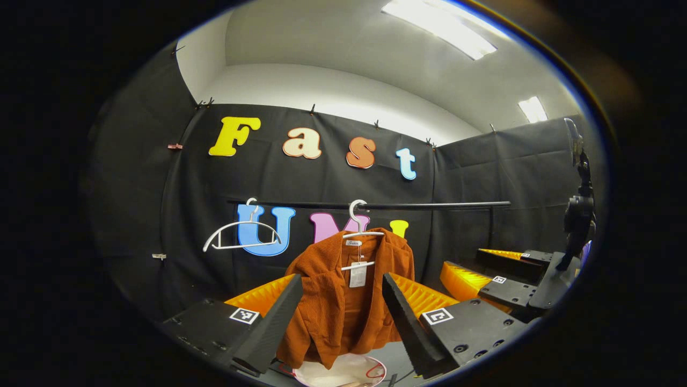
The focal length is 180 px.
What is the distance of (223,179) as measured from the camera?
0.781 metres

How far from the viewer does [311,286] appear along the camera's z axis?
1.122 feet

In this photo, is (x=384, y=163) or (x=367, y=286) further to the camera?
(x=384, y=163)

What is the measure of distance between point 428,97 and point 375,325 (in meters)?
3.013

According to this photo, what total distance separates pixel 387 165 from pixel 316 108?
2.347 feet

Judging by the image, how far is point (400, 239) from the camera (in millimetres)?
465

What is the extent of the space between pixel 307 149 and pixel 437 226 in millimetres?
1056

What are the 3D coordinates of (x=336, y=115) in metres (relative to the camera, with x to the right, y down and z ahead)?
(-0.050, -0.686, 1.143)

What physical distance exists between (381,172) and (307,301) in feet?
3.168

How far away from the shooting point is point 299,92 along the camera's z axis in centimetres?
158.6

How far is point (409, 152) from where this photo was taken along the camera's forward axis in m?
1.203

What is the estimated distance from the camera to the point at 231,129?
2.744 feet

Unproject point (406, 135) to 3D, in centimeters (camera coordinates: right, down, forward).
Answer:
(52.3, -57.0, 126.3)

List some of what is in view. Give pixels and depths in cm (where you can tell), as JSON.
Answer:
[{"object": "rust-orange jacket", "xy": [343, 301], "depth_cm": 34.1}, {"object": "empty white hanger", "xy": [241, 234]}, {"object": "black rail", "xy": [429, 205]}]

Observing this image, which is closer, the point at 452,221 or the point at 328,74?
the point at 452,221

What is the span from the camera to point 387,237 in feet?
1.460

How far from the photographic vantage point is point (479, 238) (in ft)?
2.557
